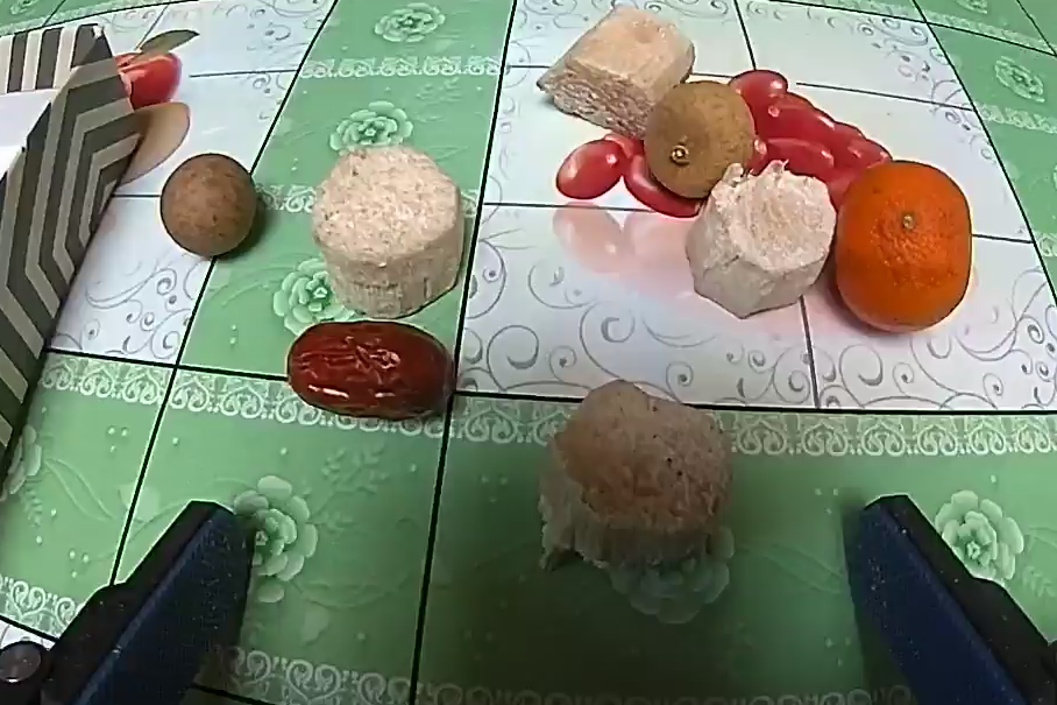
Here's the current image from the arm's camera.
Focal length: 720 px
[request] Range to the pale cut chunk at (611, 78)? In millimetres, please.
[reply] Its depth is about 149 mm.
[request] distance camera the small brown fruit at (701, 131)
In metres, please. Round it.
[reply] I'd say 0.14 m.
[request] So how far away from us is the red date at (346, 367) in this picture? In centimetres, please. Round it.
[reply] The depth is 11 cm.
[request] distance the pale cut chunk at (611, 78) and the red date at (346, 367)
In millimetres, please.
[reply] Looks like 83 mm.
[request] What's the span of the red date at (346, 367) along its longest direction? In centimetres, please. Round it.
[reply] 3 cm end to end.
